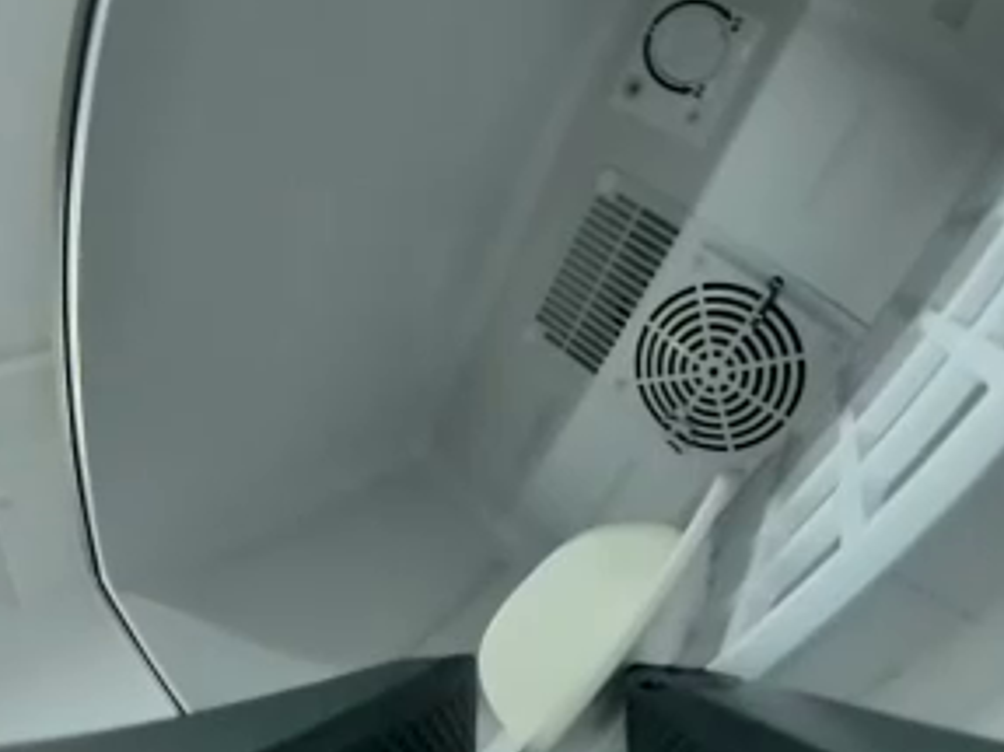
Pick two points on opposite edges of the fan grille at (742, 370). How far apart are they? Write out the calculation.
Real size ~ 8.4 cm
Opposite edges: (631, 370), (809, 370)
Apparent size = 809 - 631 = 178 px
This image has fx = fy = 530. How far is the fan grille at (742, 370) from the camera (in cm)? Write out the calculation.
Depth = focal length * real size / apparent size = 530 * 8.4 / 178 = 25.0 cm
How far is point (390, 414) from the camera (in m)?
0.293
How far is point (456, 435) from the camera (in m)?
0.337
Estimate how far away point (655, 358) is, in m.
0.252
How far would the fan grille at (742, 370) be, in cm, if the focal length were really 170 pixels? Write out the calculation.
Depth = focal length * real size / apparent size = 170 * 8.4 / 178 = 8.0 cm
